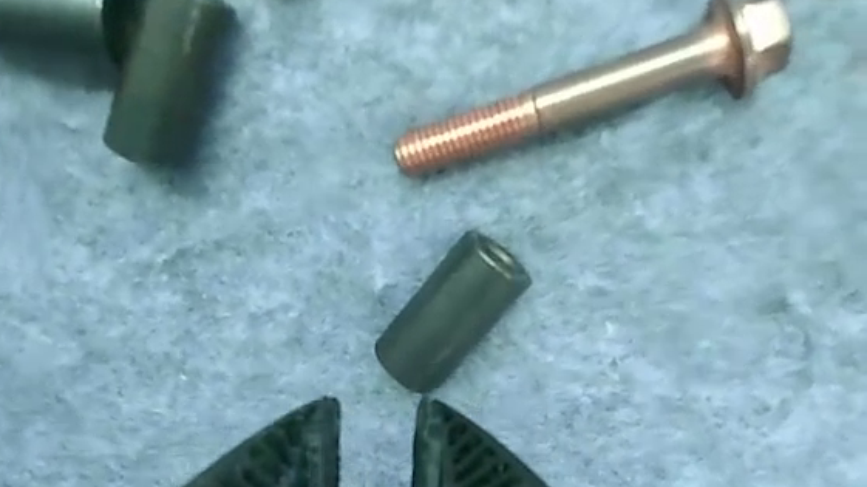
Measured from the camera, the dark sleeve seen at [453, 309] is 146 millimeters away.
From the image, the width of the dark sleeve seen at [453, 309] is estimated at 17 millimeters.
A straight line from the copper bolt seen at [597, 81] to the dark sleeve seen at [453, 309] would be 53 millimeters long.
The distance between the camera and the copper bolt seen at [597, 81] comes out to 134 millimeters.
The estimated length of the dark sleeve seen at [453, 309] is 38 millimeters.
